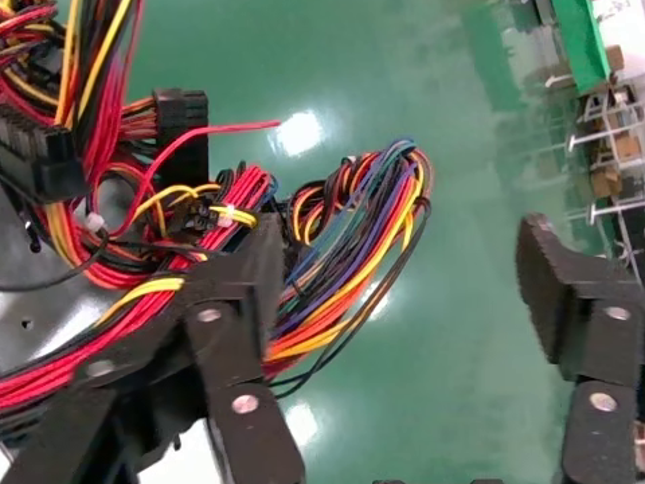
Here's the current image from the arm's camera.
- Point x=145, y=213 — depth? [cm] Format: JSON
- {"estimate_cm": 20.3}
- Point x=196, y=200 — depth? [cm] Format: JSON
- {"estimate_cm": 21.6}
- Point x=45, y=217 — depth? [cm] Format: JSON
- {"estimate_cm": 17.6}
